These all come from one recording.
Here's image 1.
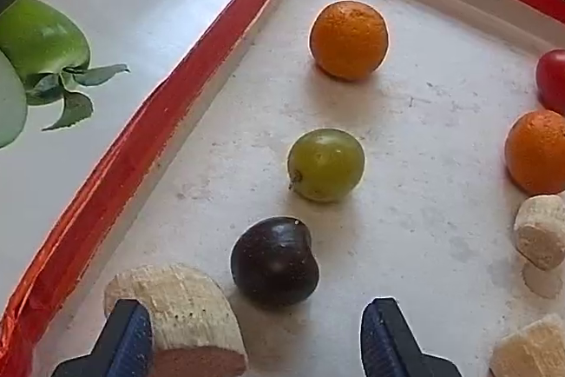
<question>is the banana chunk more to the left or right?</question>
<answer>Left</answer>
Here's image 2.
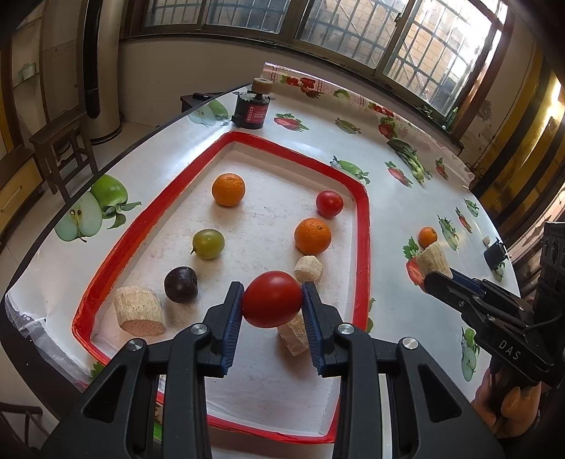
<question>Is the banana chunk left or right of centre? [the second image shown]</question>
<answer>Right</answer>
